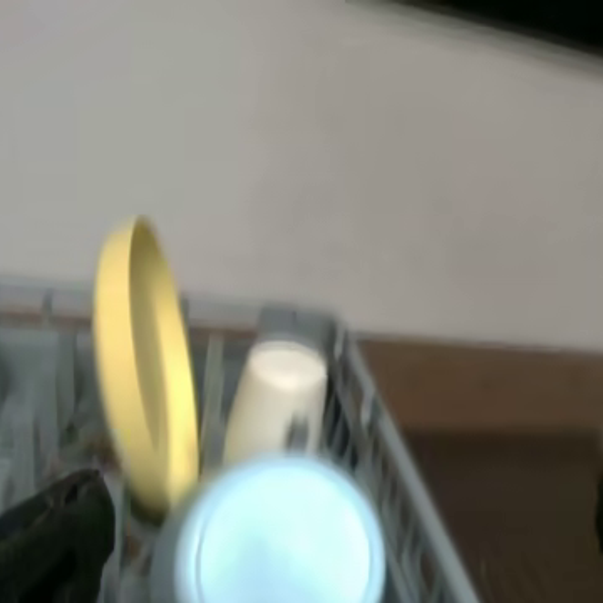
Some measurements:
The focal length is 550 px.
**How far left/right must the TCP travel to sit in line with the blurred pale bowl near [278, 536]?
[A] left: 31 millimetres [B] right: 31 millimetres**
A

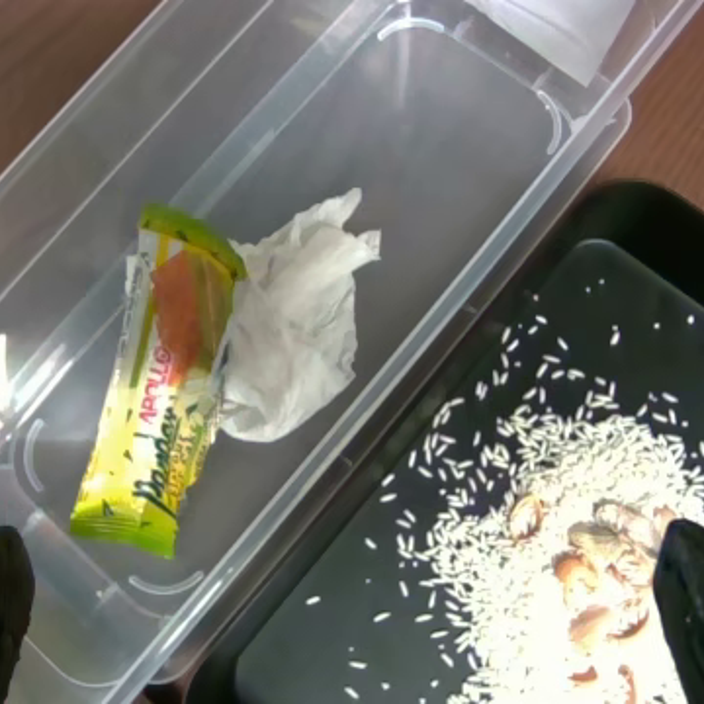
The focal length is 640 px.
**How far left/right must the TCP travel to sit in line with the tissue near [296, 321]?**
left: 15 millimetres

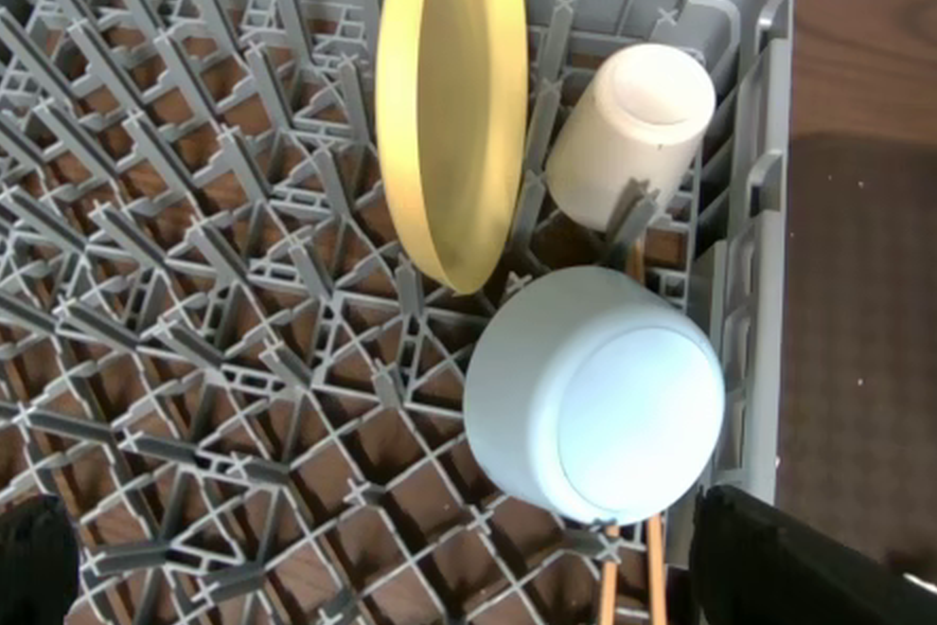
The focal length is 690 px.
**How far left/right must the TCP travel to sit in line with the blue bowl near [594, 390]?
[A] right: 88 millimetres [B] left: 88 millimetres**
A

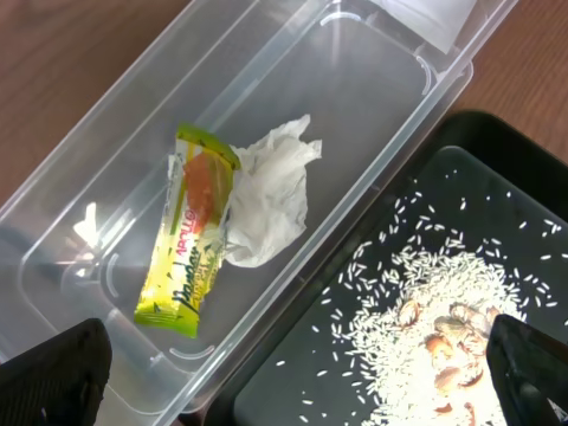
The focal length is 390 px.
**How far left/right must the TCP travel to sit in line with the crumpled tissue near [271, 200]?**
left: 14 millimetres

